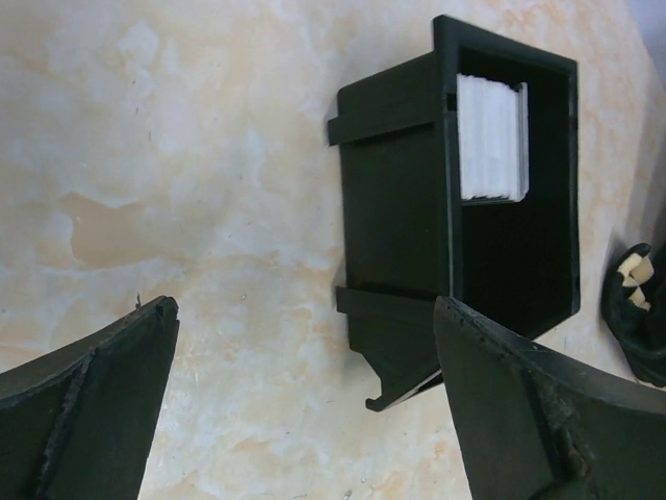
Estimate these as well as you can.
<question>How far away does point column 574, row 215 sit from the point where this was shot (inches)? Use a full sentence.</question>
<answer>The camera is separated from point column 574, row 215 by 10.1 inches.</answer>
<question>Compare point column 438, row 451 with point column 187, row 349: which one is closer to the camera? Use a full sentence.</question>
<answer>Point column 438, row 451 and point column 187, row 349 differ in depth, and the closer of them is point column 187, row 349.</answer>
<question>How far is point column 438, row 451 to point column 433, row 372 (inches)? Use a full sentence.</question>
<answer>Measured point to point, point column 438, row 451 and point column 433, row 372 are 5.7 inches apart.</answer>
<question>Say which is nearer to the lens: point column 169, row 136 or point column 358, row 58. Use a full sentence.</question>
<answer>Between point column 169, row 136 and point column 358, row 58, the one that comes first in depth is point column 169, row 136.</answer>
<question>does the camera sit more than 6.2 inches from point column 433, row 372
Return a boolean.</question>
<answer>true</answer>
<question>Give me the range from the camera to point column 304, row 180. I need it in inches. Use a full sentence.</question>
<answer>Seen from the camera, point column 304, row 180 lies at a depth of 9.3 inches.</answer>
